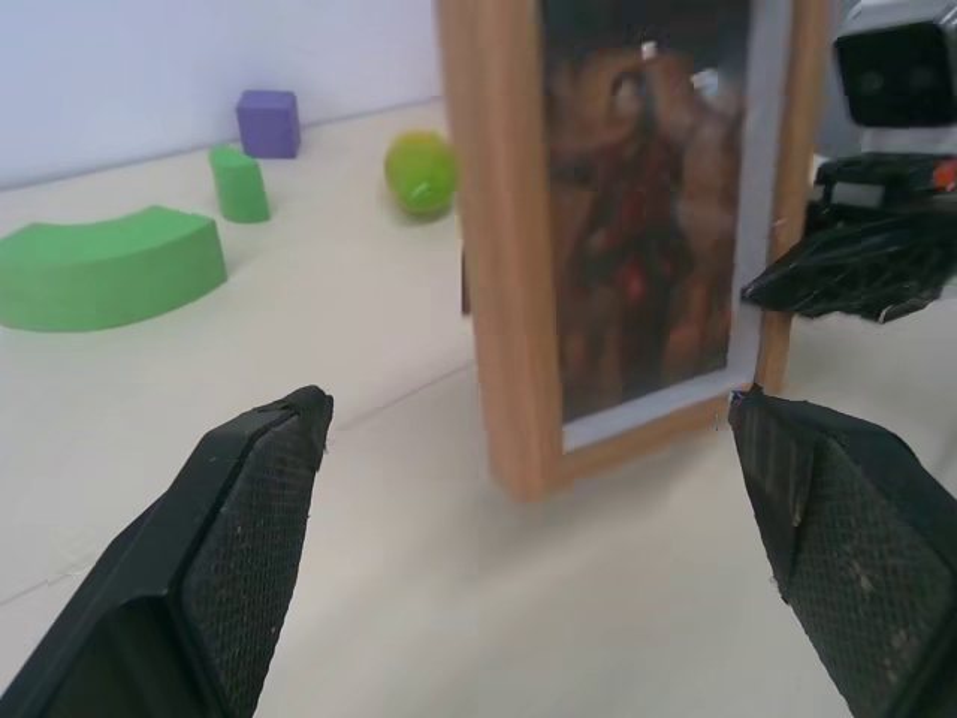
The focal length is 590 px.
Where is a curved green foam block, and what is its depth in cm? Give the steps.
Pixel: (241, 190)
Endpoints: (217, 189), (262, 179)
Apparent size = √((262 - 217)² + (189 - 179)²) = 46 px
Actual size ≈ 3.9 cm
Depth = focal length × actual size / apparent size = 590 × 3.9 / 46 = 50.0 cm
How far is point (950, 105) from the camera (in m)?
0.22
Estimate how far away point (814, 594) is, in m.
0.08
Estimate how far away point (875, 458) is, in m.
0.07
